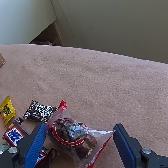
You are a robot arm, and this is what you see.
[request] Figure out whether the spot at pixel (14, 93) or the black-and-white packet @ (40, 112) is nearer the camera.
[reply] black-and-white packet @ (40, 112)
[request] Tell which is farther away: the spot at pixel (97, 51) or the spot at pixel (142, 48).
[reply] spot at pixel (142, 48)
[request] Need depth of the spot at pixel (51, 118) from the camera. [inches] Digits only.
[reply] 4.6
